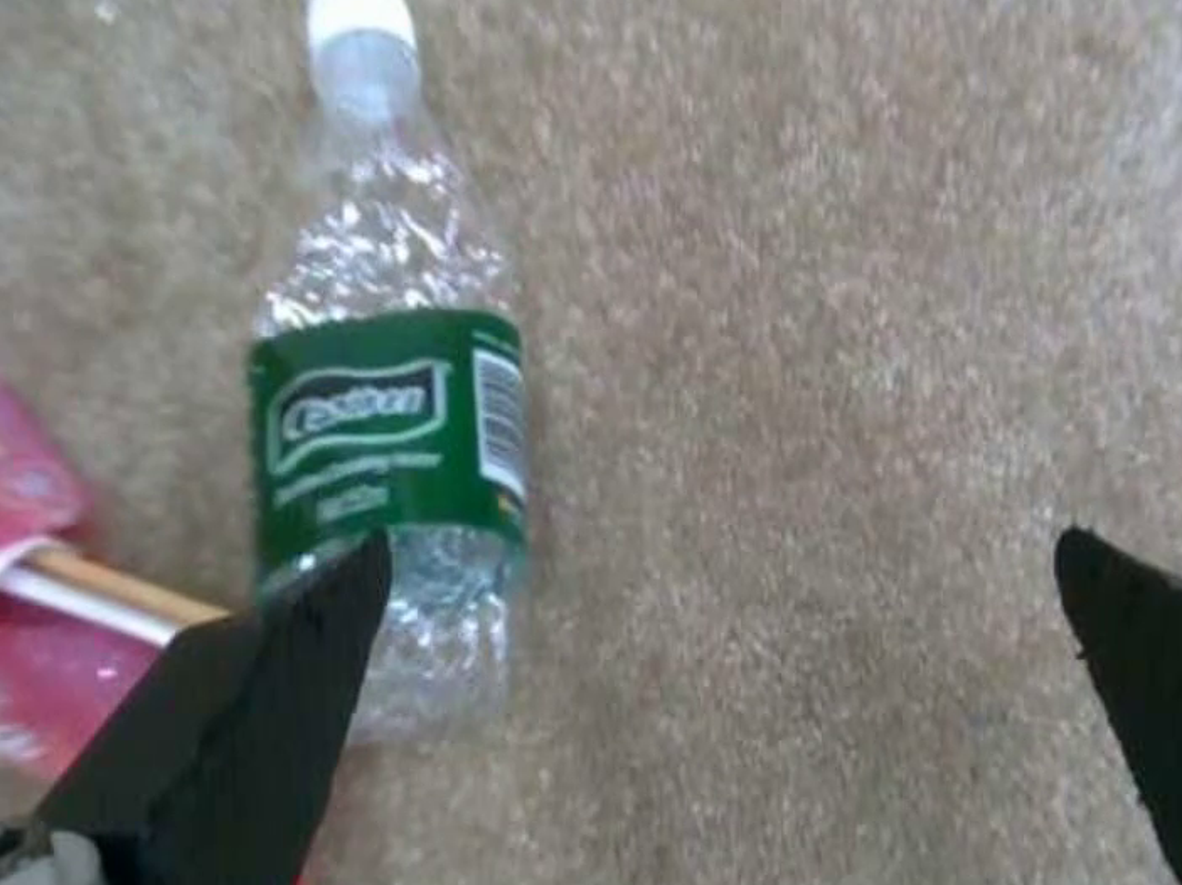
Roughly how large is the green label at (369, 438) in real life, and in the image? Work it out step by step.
Real span ~ 6.7 cm
Opposite edges: (254, 451), (523, 421)
Apparent span = sqrt((523 - 254)**2 + (451 - 421)**2) = 271 px
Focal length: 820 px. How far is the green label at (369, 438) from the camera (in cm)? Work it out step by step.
Distance = focal length * real span / apparent span = 820 * 6.7 / 271 = 20.3 cm
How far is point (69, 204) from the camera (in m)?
0.260
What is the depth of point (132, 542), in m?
0.231
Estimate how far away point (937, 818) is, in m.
0.218
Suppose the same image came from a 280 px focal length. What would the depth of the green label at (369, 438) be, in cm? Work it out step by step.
Distance = focal length * real span / apparent span = 280 * 6.7 / 271 = 6.9 cm
